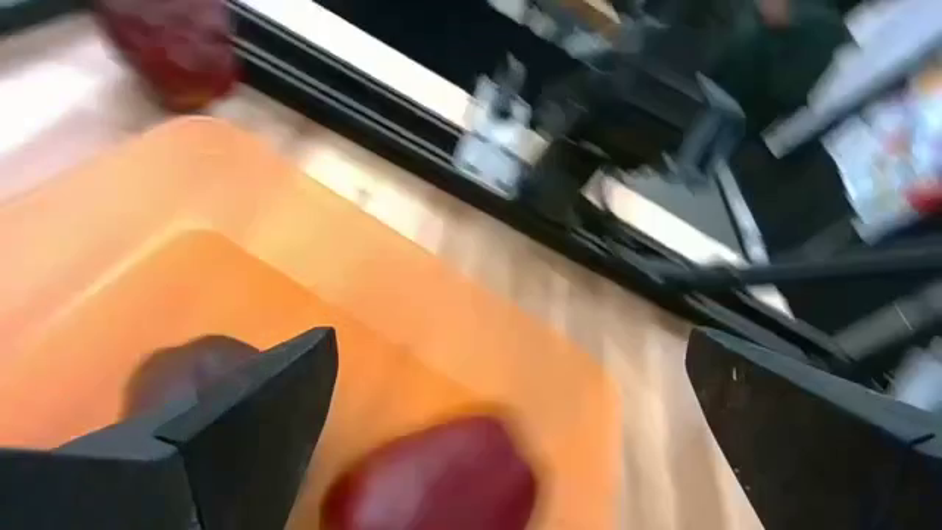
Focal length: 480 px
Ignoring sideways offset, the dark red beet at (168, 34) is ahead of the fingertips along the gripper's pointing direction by 21.1 cm.
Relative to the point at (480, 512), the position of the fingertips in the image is higher.
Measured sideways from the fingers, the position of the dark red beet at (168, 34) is 19.1 cm left.
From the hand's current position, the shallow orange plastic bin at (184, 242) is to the left.
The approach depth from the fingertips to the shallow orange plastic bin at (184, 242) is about 14.7 cm.
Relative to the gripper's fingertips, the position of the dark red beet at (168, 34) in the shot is higher.
